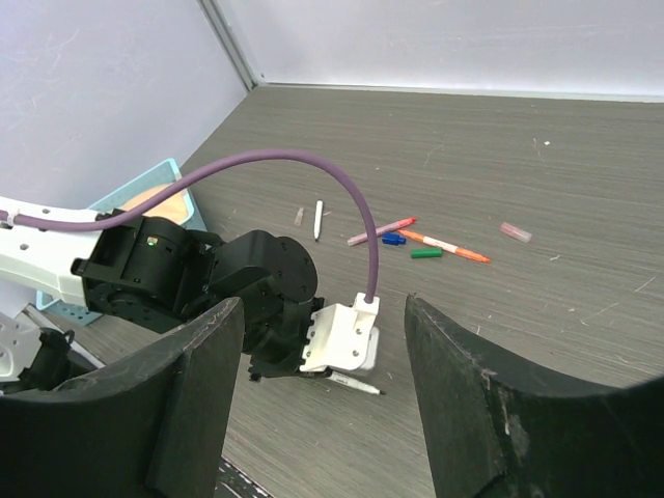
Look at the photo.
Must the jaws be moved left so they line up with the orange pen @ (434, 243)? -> no
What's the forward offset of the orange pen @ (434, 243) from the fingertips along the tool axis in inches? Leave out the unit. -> 11.4
